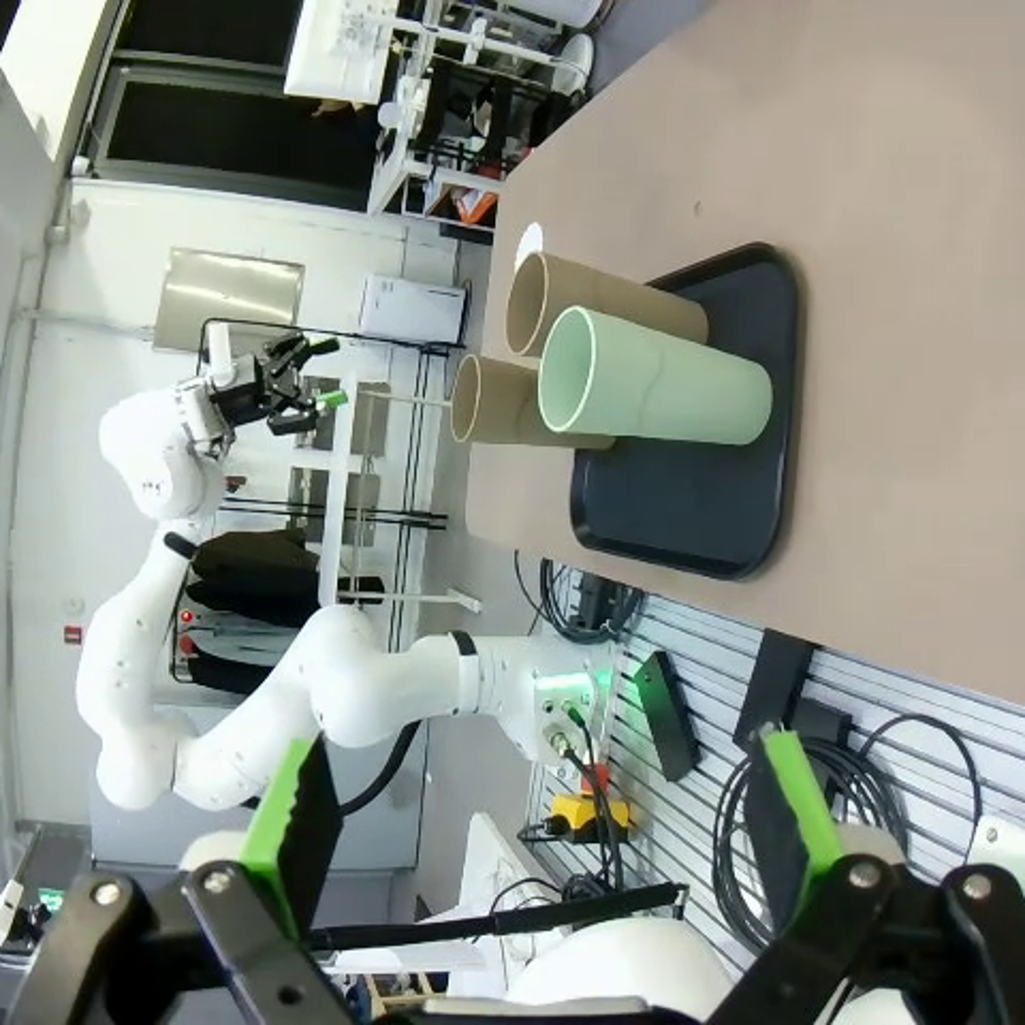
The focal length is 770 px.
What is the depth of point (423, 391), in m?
4.56
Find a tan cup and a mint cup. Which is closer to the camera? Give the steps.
Tan cup: at (549, 287), depth ≈ 55.6 cm
Mint cup: at (626, 379), depth ≈ 48.4 cm
Depths: 48.4 < 55.6
Closer to the camera: mint cup
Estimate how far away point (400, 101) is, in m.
2.86
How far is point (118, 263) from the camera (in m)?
3.91
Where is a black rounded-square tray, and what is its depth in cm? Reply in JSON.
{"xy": [692, 507], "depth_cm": 63.2}
